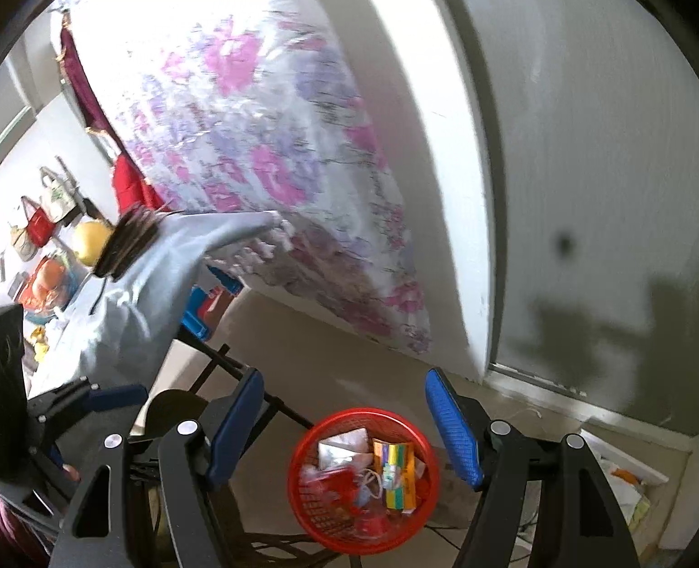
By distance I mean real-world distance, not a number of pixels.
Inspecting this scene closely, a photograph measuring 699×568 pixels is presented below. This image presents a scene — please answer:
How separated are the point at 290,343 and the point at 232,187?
28.86 inches

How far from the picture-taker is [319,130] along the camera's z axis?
22.3cm

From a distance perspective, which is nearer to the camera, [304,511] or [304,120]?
[304,120]

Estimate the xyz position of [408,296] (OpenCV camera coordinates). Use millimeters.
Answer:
(84, 18, 389)

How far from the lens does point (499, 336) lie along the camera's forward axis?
0.527m

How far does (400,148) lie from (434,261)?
193 mm

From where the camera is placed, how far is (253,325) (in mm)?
1235

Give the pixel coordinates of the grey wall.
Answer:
(617, 308)

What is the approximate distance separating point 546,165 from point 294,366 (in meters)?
0.973

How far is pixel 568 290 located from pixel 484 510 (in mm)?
415

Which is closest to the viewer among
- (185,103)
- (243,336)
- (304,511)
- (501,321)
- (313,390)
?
(304,511)

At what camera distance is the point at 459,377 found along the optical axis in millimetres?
724

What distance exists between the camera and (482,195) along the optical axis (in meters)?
0.281

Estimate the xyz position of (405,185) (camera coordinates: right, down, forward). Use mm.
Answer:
(71, -125, 336)

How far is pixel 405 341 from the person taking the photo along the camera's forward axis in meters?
0.469

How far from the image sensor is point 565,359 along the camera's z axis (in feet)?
1.416

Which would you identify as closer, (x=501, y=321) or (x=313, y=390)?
(x=501, y=321)

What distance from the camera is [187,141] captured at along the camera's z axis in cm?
41.8
